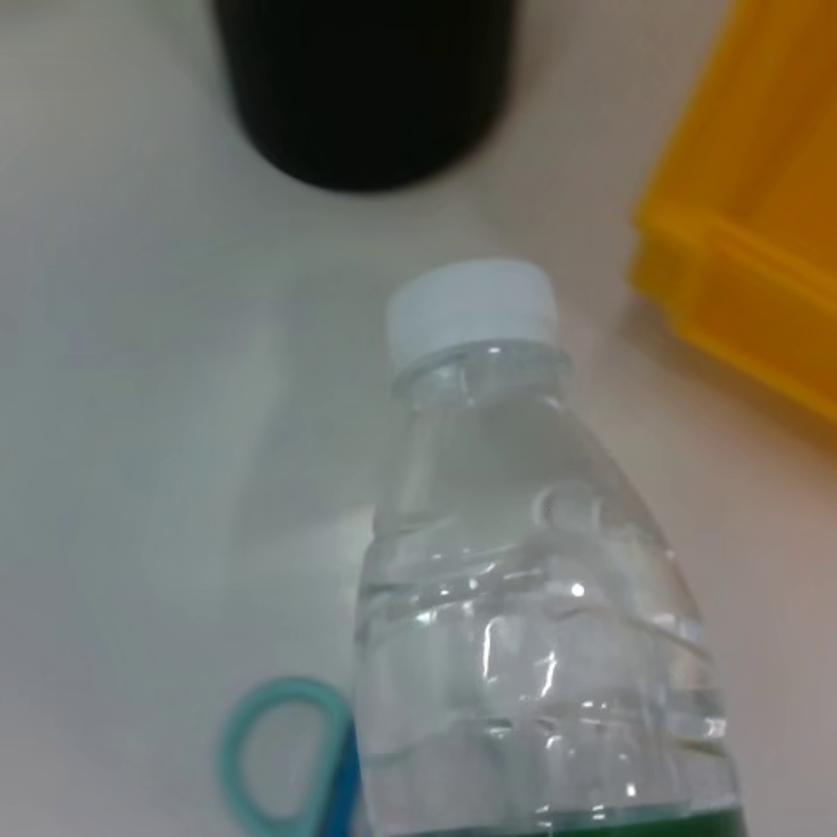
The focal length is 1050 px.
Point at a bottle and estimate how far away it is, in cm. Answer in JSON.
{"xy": [361, 95], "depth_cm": 25.2}
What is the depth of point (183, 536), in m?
0.259
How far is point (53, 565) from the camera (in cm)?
26.0
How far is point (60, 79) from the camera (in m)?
0.318
